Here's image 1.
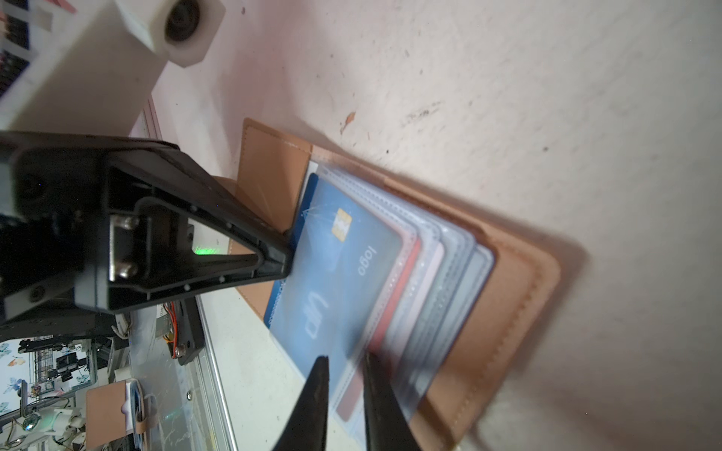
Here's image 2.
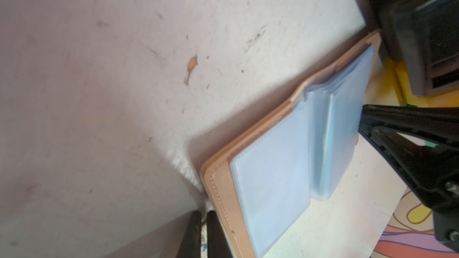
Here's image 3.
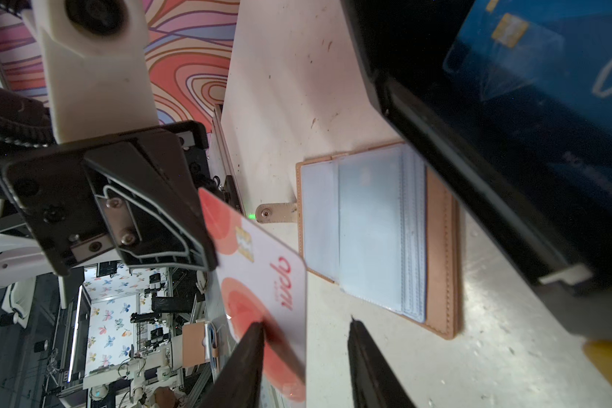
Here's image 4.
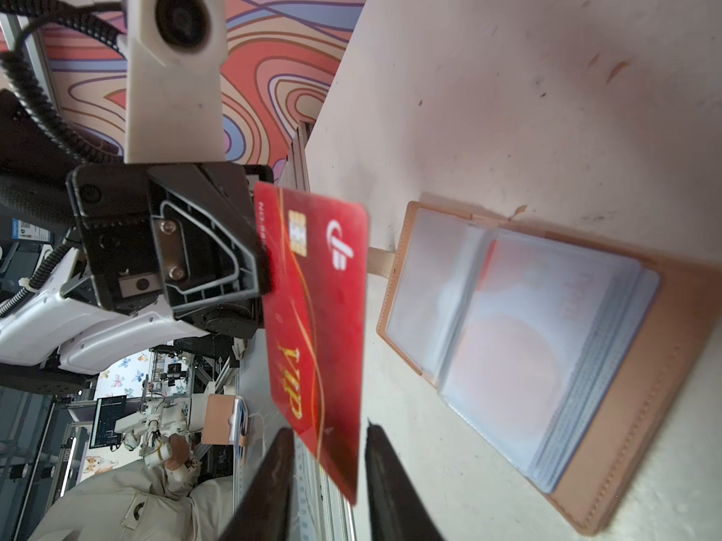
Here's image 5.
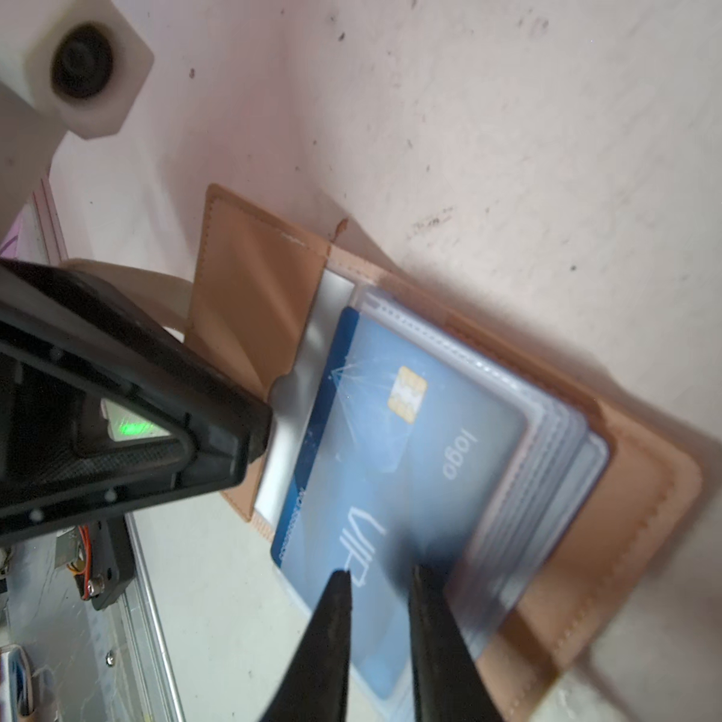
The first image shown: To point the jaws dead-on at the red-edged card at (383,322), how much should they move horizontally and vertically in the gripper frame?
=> right: 1.4 cm and up: 1.7 cm
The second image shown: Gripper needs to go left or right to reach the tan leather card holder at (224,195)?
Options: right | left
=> right
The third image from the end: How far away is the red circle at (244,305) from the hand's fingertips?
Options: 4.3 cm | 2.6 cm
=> 2.6 cm
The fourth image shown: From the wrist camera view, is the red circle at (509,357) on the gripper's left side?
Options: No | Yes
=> No
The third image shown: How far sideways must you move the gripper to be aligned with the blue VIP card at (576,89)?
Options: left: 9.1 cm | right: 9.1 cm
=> right: 9.1 cm
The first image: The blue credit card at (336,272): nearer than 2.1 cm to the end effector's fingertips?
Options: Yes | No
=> No
